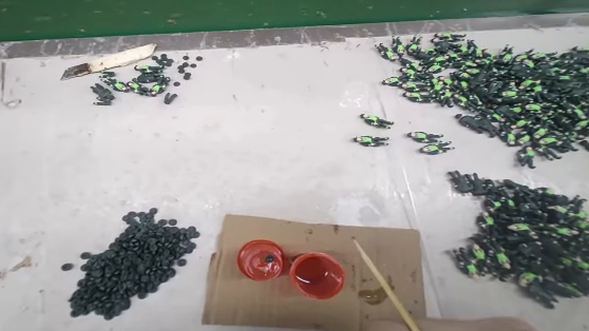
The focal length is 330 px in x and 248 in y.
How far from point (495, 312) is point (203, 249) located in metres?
0.233

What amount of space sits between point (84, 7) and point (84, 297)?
400 mm

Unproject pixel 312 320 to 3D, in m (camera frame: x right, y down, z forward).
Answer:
(0.010, 0.150, 0.280)

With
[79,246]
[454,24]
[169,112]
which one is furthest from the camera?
[454,24]

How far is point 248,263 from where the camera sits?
0.833ft

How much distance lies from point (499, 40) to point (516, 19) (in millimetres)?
60

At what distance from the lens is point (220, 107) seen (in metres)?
0.315

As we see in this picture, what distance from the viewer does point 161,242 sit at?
271mm

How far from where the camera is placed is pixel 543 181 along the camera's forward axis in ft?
1.148

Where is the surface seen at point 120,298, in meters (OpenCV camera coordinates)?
(-0.135, 0.134, 0.259)

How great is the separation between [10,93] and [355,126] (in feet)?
1.161

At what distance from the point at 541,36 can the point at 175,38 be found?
420mm

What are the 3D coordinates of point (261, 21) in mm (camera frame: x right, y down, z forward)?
(-38, -228, 359)

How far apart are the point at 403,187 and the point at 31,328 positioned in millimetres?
334

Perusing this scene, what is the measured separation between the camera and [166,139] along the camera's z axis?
0.299m

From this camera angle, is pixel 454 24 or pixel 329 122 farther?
pixel 454 24

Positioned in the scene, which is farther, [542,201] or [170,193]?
[542,201]

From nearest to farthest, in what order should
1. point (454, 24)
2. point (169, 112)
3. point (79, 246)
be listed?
point (79, 246) < point (169, 112) < point (454, 24)

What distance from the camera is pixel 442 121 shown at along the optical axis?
35.1 cm

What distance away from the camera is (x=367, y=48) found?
0.359 m

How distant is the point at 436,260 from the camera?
0.311 metres

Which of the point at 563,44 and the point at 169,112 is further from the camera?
the point at 563,44

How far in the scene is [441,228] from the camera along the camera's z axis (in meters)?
0.321
